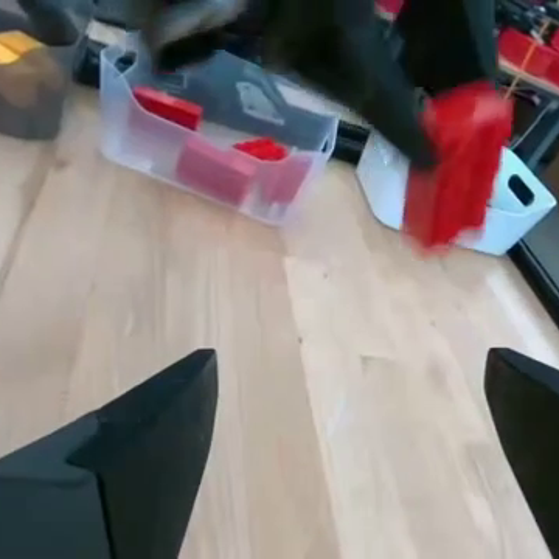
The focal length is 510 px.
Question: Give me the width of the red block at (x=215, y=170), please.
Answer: I'd say 5.6 centimeters.

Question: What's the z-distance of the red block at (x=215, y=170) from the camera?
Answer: It's roughly 39.5 centimeters from the lens.

